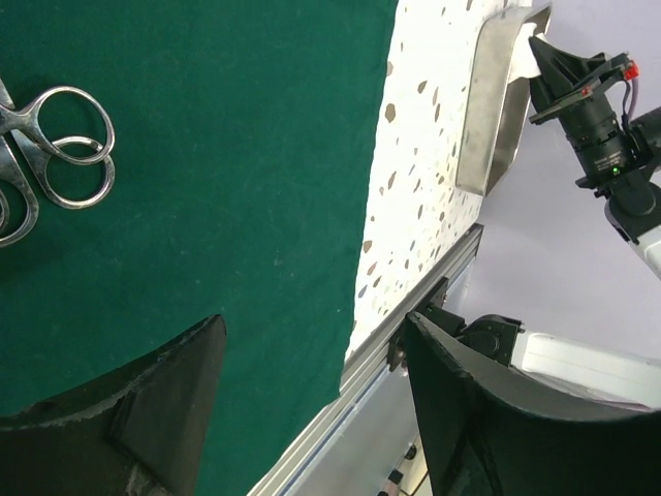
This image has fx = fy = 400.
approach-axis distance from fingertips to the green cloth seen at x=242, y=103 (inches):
4.4
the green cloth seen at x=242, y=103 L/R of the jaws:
left
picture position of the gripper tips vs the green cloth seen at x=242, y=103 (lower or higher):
lower
